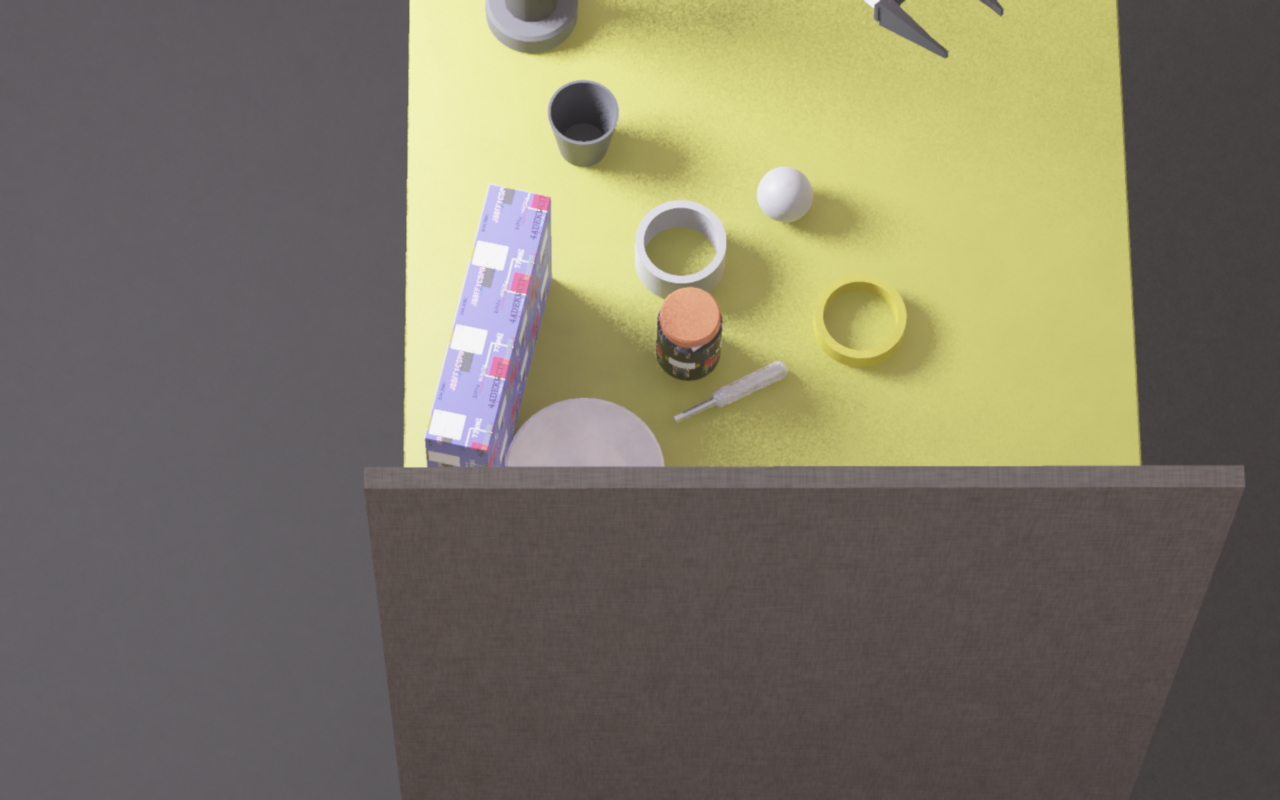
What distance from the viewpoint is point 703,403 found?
15.062 feet

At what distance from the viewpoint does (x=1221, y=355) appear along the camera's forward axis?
565.1cm

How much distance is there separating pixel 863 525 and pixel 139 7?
2064 mm

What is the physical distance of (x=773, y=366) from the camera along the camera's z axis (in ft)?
15.099

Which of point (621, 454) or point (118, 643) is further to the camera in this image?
point (118, 643)

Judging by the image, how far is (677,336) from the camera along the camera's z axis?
14.847 feet

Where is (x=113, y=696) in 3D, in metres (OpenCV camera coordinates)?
(-0.628, 0.354, 5.466)

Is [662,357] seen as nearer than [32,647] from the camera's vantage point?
Yes

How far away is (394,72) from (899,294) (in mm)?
1305

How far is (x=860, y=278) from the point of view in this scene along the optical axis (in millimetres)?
4633

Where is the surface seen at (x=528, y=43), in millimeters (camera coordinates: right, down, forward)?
(-115, -368, 4726)

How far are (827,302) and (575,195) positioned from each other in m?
0.284

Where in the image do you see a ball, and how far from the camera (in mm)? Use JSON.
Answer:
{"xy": [785, 194], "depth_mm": 4634}

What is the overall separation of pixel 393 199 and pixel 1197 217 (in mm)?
1005

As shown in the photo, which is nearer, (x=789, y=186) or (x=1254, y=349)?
(x=789, y=186)

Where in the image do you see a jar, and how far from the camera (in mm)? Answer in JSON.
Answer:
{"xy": [689, 334], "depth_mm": 4526}

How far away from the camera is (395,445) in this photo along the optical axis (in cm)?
559.2

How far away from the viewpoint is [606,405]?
15.018 ft

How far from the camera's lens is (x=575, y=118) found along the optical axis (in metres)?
4.707
